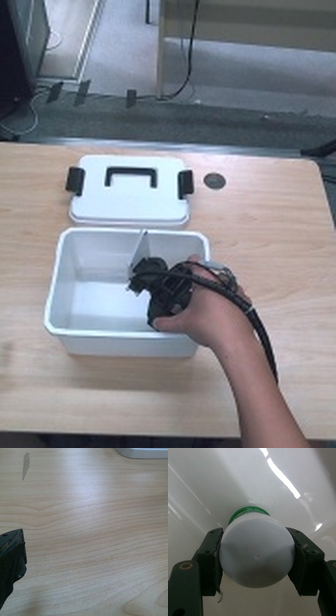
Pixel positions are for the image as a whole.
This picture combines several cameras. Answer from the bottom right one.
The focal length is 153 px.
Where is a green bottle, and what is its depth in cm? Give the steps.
Position in the image: (255, 552)
Edge pixels: (236, 582), (275, 520)
Size in pixels = √((275 − 236)² + (582 − 520)²) = 73 px
True size ≈ 4.0 cm
Distance from the camera = focal length × true size ÷ size in pixels = 153 × 4.0 ÷ 73 = 8.4 cm
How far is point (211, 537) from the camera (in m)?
0.09
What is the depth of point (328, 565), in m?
0.07
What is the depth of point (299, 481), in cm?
12.9
